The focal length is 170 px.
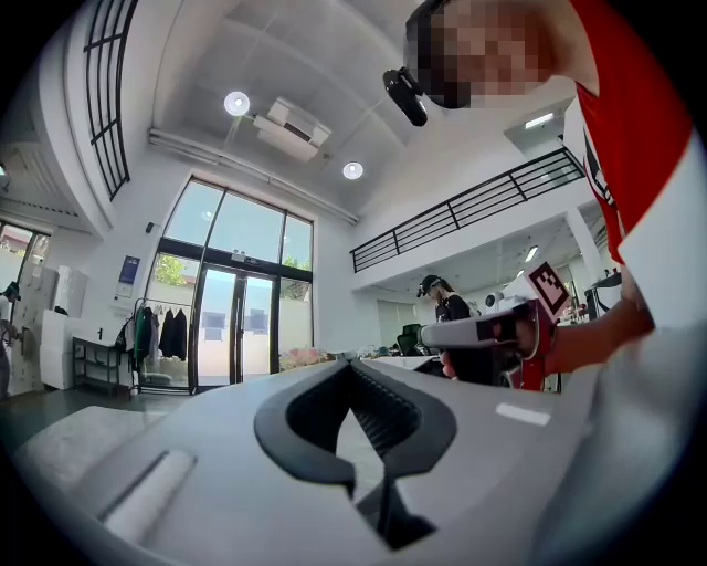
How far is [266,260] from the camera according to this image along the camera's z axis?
3.644m

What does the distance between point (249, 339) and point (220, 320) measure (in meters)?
0.676

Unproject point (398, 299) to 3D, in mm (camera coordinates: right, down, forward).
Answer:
(1983, 813, 6864)

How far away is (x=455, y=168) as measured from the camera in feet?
10.693

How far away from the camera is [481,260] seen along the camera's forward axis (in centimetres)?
356.4

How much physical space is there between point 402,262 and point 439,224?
1.240 m

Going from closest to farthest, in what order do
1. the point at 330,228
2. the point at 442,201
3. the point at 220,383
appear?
the point at 220,383
the point at 442,201
the point at 330,228

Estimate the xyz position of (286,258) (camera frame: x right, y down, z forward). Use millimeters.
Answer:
(-1636, -551, 4033)

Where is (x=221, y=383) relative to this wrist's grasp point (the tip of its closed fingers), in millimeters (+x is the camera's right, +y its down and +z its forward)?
(-2358, 1819, 2158)

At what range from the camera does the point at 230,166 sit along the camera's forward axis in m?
2.866

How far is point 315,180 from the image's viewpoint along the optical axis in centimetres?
488.9

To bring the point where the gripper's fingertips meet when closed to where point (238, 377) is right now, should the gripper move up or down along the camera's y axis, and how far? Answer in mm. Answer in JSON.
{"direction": "down", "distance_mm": 1787}

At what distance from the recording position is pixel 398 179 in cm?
444.2

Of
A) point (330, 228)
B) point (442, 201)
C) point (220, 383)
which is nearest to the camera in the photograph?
point (220, 383)

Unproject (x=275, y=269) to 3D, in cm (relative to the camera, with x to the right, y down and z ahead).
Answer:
(-176.1, -24.9, 366.9)

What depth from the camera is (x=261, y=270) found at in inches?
134.50

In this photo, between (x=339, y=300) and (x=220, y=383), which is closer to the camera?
(x=220, y=383)

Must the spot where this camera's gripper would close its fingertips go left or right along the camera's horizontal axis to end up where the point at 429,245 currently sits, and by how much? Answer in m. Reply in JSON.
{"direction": "right", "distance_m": 1.731}

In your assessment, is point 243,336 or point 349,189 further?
point 349,189

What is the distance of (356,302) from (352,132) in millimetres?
4864

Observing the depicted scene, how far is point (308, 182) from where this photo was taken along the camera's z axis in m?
4.649

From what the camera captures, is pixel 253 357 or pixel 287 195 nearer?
pixel 253 357

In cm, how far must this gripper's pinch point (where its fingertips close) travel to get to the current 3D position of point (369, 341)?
517.9

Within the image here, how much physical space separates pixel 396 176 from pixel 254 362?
6044 mm

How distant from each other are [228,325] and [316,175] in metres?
4.906

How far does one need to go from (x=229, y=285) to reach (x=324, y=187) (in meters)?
4.204

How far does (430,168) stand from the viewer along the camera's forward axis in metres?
3.747
